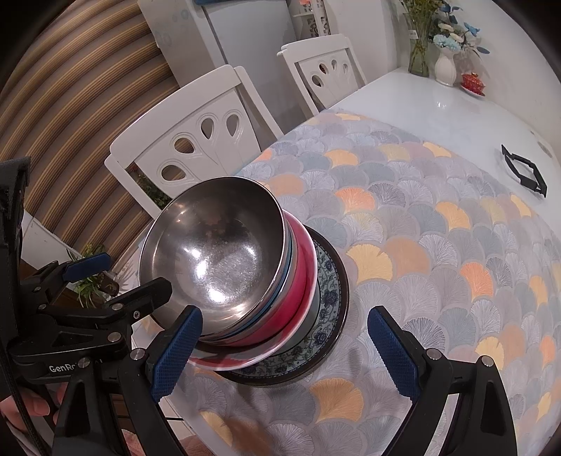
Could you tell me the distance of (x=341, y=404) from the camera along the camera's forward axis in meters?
0.15

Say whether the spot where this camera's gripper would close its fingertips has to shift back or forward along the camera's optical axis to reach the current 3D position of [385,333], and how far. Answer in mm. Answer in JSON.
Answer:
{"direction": "back", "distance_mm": 41}

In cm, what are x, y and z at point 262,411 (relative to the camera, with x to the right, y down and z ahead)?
(-1.7, 15.5, 16.3)

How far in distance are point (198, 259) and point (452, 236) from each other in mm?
274

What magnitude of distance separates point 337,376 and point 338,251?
0.423ft

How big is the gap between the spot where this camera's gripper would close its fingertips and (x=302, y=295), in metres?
0.01

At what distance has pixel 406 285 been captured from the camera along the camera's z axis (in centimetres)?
19.2

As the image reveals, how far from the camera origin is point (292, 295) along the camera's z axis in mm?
125

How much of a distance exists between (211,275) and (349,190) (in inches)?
7.99

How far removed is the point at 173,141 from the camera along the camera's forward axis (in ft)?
1.12

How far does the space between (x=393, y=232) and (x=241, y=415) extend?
0.25m

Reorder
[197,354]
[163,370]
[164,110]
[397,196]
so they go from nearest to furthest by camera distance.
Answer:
[163,370] < [197,354] < [397,196] < [164,110]

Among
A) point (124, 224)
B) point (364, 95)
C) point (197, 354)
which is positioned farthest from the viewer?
point (124, 224)

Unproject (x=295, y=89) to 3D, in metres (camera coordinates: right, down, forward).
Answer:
(0.038, -0.409, 0.452)

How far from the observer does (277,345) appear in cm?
11.5

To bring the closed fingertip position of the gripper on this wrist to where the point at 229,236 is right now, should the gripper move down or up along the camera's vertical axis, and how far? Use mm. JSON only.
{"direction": "up", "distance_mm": 44}

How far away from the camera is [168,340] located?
0.08 m

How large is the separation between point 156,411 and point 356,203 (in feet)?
0.88

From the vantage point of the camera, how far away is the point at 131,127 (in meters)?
0.27

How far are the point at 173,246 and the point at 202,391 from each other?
157mm

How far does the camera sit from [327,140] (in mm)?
329

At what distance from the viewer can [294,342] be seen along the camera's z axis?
174mm

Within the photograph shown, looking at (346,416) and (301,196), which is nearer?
(346,416)

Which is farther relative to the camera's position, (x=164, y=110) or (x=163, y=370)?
(x=164, y=110)

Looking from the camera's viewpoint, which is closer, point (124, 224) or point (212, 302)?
point (212, 302)

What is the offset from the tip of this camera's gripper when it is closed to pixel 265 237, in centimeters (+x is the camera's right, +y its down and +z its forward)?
(-1.1, -4.3, 1.6)

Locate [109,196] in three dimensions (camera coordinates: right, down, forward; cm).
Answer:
(-113.6, -33.8, 107.6)
